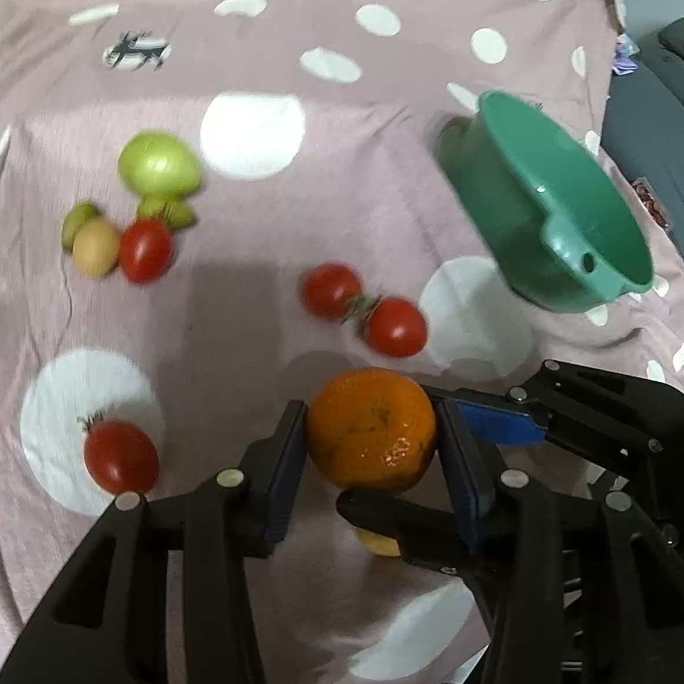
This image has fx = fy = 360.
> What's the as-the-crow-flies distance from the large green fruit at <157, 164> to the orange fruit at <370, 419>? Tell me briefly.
Looks like 158 millimetres.
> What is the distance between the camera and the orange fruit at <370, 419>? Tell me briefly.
100 millimetres, roughly.
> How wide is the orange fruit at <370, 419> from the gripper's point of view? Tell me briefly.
It measures about 39 millimetres.
